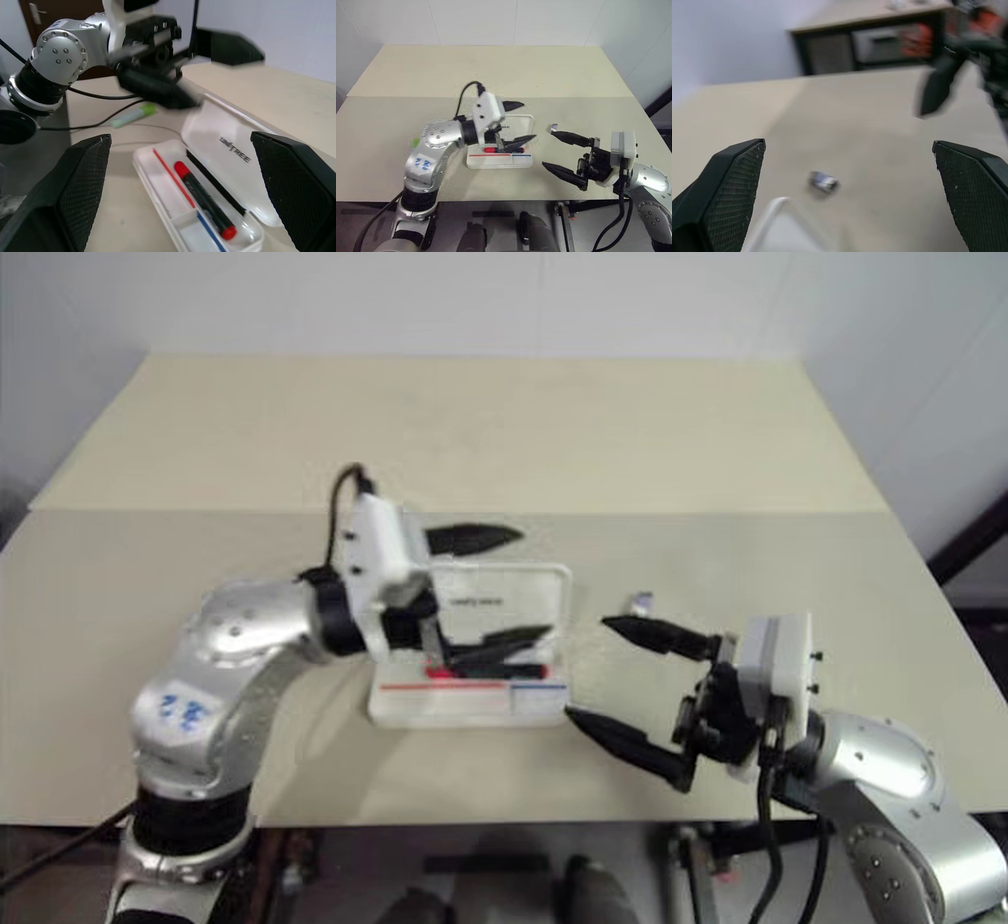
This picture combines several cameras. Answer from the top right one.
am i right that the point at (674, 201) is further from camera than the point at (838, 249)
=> no
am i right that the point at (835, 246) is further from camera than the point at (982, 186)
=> yes
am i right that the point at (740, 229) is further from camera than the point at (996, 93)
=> no
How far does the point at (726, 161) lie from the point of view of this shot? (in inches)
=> In this image, the depth of the point at (726, 161) is roughly 2.8 inches.
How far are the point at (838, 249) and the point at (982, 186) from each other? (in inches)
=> From the point at (838, 249) to the point at (982, 186) it is 8.5 inches.
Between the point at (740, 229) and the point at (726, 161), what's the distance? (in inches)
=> The distance of the point at (740, 229) from the point at (726, 161) is about 0.8 inches.
